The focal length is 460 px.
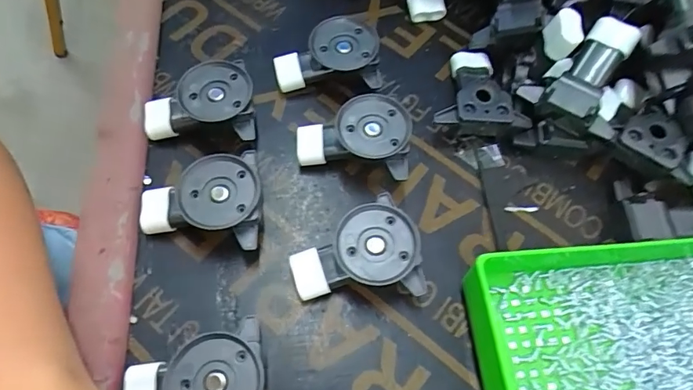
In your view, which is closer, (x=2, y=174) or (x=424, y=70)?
(x=2, y=174)

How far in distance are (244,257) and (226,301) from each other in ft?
0.085

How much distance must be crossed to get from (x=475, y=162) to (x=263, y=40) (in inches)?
6.77

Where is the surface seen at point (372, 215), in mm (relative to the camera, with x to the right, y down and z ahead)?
(14, 11, 244)

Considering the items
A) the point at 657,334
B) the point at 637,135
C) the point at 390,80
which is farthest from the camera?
the point at 390,80

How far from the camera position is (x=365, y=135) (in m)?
0.267

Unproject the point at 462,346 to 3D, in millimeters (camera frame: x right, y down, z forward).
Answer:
(62, 80, 244)

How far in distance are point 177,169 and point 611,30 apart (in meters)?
0.271

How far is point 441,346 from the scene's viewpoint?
0.797 ft

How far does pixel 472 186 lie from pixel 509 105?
55mm

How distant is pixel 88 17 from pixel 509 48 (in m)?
1.023

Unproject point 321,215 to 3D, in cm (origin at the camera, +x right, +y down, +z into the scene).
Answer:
(-1.5, 1.2, 27.0)

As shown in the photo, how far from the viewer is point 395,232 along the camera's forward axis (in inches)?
9.46

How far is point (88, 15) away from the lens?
1007 millimetres

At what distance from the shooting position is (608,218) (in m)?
0.281

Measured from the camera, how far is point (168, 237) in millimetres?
258

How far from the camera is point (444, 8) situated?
33.9 cm

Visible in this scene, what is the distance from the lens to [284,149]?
0.944 ft

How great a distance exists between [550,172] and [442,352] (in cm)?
13.5

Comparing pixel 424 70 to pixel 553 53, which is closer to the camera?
pixel 553 53

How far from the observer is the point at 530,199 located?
284mm

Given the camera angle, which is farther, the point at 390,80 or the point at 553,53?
the point at 390,80

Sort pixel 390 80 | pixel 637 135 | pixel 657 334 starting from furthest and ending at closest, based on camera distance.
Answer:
pixel 390 80 → pixel 637 135 → pixel 657 334
